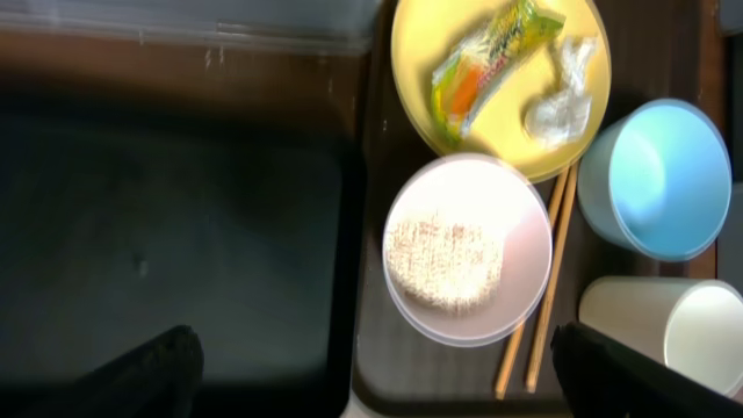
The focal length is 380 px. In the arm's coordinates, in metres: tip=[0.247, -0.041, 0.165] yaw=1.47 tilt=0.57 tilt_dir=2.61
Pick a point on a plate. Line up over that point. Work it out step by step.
Plate: at (437, 22)
Spot straight below the gripper: (308, 270)
Gap right in the image ≈ 0.093 m
Gap up in the image ≈ 0.187 m
Image right, in the arm's axes = (cos(yaw), sin(yaw)) = (cos(1.47), sin(1.47)) = (0.101, 0.995)
Image up, in the arm's axes = (-sin(yaw), cos(yaw)) = (-0.995, 0.101)
Move = gap right · image right + gap up · image up = 0.093 · (0.101, 0.995) + 0.187 · (-0.995, 0.101) = (-0.177, 0.111) m
Target = tip + move = (0.247, -0.041) + (-0.177, 0.111) = (0.070, 0.070) m
Distance to move = √((-0.177)² + 0.111²) = 0.209 m
Lined up to begin with (within 0.02 m)? 0.209 ≥ 0.02, so no
